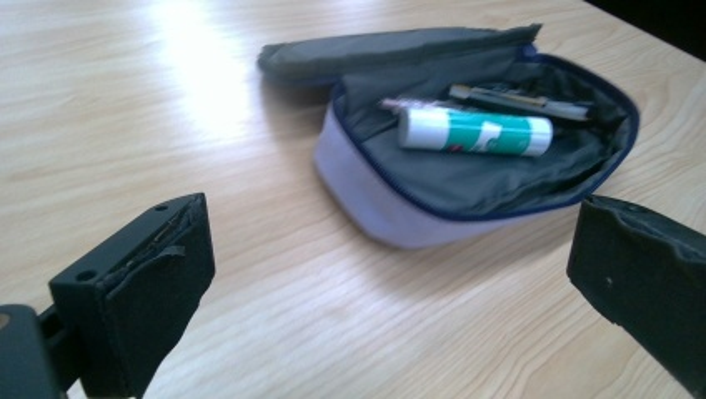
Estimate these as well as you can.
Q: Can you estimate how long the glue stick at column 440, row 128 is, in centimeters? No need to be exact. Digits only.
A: 10
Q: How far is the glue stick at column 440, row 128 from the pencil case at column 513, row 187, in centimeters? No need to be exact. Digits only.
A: 6
